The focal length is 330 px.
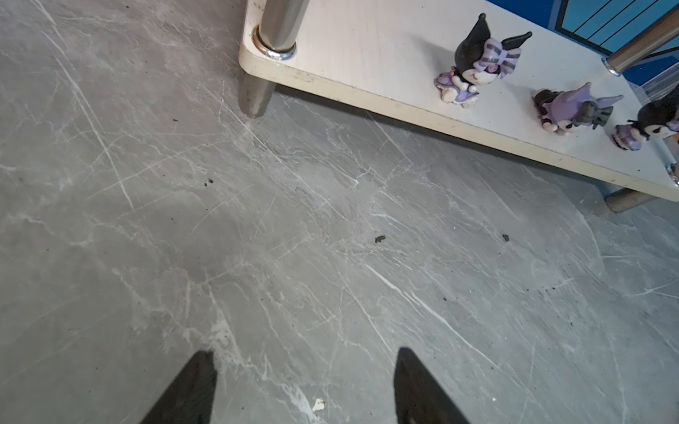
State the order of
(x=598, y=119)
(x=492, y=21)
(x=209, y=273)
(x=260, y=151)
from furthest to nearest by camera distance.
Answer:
(x=492, y=21), (x=598, y=119), (x=260, y=151), (x=209, y=273)

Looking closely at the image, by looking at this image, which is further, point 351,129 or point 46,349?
point 351,129

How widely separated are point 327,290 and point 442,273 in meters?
0.106

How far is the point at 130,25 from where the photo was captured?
9.33 inches

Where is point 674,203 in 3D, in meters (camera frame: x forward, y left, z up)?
(0.537, -0.480, 0.016)

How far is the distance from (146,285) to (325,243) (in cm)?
11.9

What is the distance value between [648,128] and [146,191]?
1.470 feet

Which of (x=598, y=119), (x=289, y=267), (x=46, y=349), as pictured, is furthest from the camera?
(x=598, y=119)

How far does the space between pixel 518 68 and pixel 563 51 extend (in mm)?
122

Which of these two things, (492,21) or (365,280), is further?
(492,21)

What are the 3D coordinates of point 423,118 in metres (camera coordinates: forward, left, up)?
(0.259, -0.063, 0.069)

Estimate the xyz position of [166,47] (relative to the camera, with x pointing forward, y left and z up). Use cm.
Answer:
(24.5, 14.1, 12.5)

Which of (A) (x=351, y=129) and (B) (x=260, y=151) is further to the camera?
(A) (x=351, y=129)

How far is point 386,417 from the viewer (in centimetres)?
22.2

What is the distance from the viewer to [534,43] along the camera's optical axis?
15.46 inches

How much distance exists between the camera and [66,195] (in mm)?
179

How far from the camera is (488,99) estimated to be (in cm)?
29.9

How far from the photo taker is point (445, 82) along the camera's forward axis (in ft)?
0.873

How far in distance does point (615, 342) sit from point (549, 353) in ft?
0.305

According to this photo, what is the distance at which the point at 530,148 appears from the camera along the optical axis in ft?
1.003

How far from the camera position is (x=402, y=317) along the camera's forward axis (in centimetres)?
25.4

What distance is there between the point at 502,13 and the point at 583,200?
23.0 centimetres

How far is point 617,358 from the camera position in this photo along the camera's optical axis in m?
0.343
